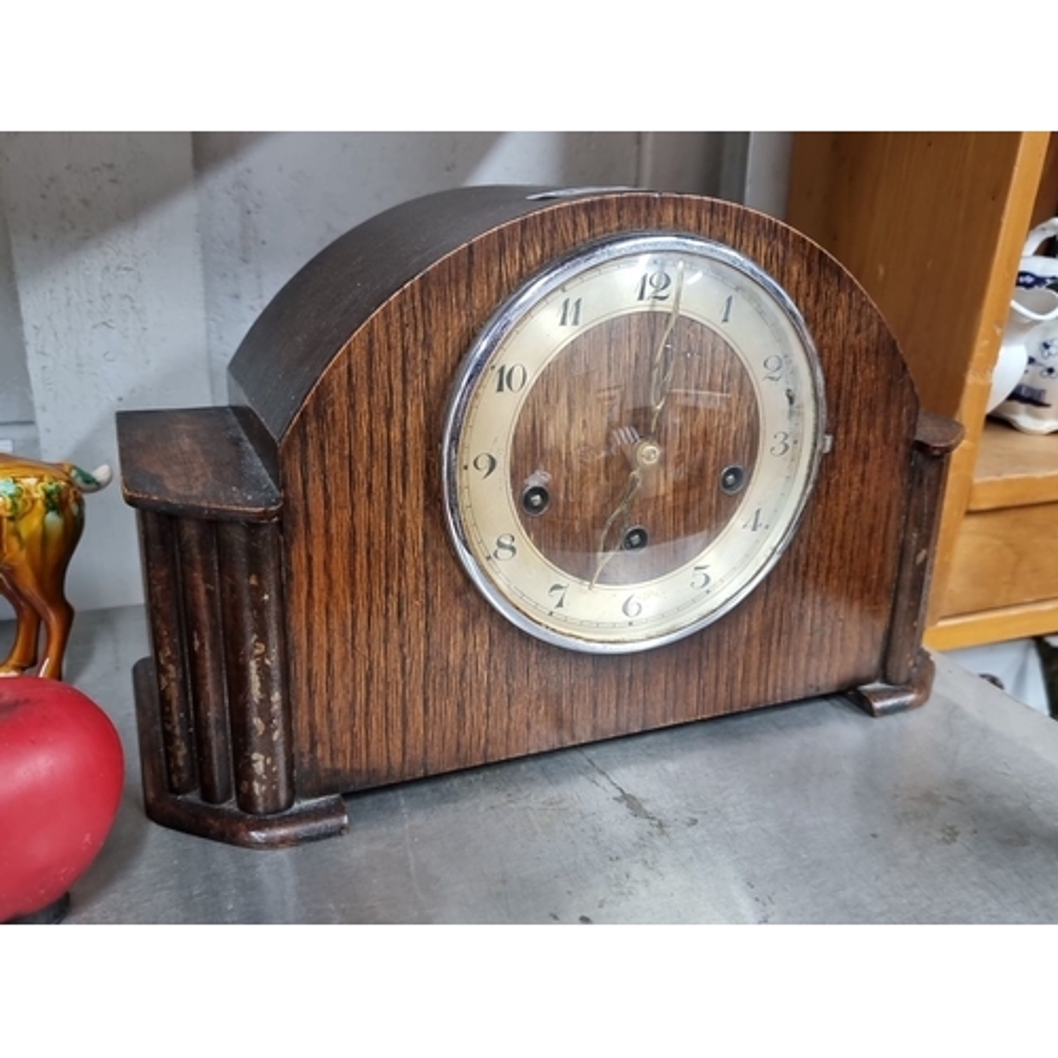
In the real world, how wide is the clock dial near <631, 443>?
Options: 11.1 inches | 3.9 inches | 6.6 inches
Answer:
6.6 inches
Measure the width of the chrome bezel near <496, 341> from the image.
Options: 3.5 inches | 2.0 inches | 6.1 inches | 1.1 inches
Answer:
6.1 inches
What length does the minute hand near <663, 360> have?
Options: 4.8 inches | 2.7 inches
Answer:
2.7 inches
